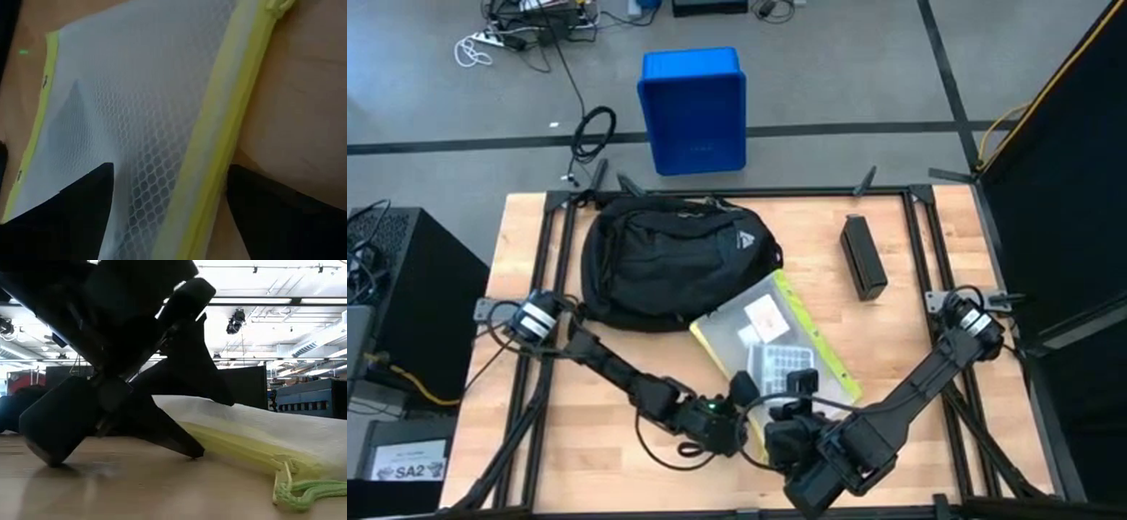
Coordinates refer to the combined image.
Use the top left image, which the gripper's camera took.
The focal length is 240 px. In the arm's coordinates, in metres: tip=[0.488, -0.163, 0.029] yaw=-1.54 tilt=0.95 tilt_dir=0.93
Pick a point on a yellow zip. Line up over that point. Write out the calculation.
Yellow zip: at (217, 137)
Going straight down, the gripper lands at: (171, 173)
Gap right in the picture ≈ 0.024 m
Gap up in the picture ≈ 0.015 m
Picture right, in the arm's axes = (cos(yaw), sin(yaw)) = (cos(-1.54), sin(-1.54)) = (0.031, -1.000)
Picture up, in the arm's axes = (-sin(yaw), cos(yaw)) = (1.000, 0.031)
Move = gap right × picture right + gap up × picture up = 0.024 × (0.031, -1.000) + 0.015 × (1.000, 0.031) = (0.016, -0.024) m
New position = tip + move = (0.488, -0.163) + (0.016, -0.024) = (0.504, -0.187) m
Length of the move = √(0.016² + (-0.024)²) = 0.029 m
Lined up before the move (within 0.02 m)? 0.029 ≥ 0.02, so no
